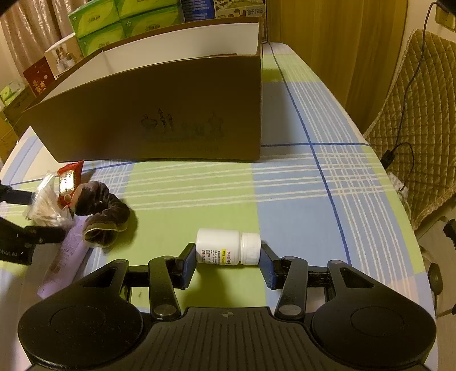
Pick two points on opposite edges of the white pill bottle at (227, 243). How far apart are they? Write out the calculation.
True size: about 2.3 cm
Endpoints: (226, 265), (229, 230)
Apparent size = sqrt((229 - 226)^2 + (265 - 230)^2) = 35 px
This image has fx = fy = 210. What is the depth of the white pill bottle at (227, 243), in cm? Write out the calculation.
Depth = focal length * true size / apparent size = 210 * 2.3 / 35 = 13.8 cm
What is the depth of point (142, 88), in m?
0.166
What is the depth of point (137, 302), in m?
0.153
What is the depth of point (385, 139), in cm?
60.5
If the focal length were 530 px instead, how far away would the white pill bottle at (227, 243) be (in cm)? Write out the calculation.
Depth = focal length * true size / apparent size = 530 * 2.3 / 35 = 34.8 cm
